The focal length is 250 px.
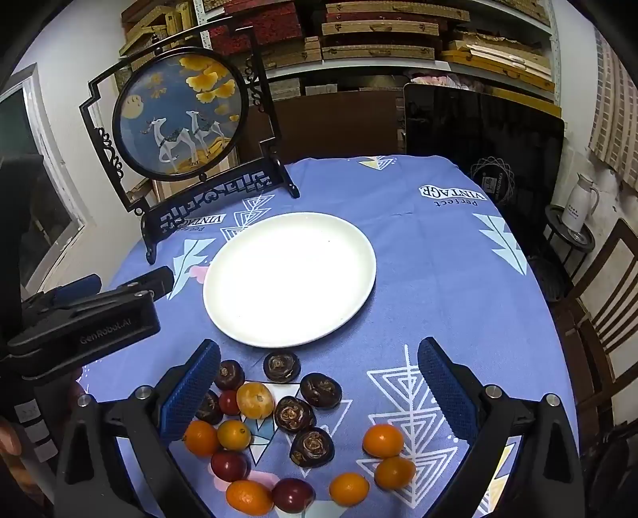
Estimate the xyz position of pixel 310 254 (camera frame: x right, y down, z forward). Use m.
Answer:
(-0.017, -0.027, 0.396)

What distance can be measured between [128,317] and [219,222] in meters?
0.469

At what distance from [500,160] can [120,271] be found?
1560mm

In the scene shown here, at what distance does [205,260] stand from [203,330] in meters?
0.161

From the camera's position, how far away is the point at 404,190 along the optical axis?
48.7cm

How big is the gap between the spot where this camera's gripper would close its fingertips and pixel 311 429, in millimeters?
147

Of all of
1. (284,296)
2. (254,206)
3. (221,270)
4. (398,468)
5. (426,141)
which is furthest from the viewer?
(426,141)

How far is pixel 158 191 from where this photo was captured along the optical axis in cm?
126.9

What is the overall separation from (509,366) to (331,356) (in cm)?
22.8

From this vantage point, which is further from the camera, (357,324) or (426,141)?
(426,141)

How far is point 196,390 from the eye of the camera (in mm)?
83

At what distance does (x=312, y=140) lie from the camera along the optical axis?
110.5 centimetres

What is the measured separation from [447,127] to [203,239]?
3.598ft

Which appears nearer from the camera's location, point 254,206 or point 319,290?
point 319,290

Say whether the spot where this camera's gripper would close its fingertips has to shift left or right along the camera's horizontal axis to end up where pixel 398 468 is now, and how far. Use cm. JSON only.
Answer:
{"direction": "right", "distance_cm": 6.8}

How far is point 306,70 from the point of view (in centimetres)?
87.2

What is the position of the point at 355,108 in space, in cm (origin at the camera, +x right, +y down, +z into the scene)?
(16.4, -76.6, 96.7)

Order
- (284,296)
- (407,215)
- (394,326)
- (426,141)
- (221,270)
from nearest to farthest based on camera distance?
(394,326), (284,296), (221,270), (407,215), (426,141)

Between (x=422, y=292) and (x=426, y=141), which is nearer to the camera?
(x=422, y=292)

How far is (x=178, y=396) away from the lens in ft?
0.224

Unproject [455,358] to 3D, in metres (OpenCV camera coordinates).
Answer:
(0.159, 0.104, 0.246)

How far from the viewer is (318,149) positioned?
1.132m

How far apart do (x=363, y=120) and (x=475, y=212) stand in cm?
85.4

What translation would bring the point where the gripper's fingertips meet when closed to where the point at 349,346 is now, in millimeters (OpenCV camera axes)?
(33, 55, 156)

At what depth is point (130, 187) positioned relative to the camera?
1.108m

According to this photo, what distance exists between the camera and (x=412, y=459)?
181 millimetres

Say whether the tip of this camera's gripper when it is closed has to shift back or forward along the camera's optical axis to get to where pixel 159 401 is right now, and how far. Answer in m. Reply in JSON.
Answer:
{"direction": "back", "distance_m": 0.067}
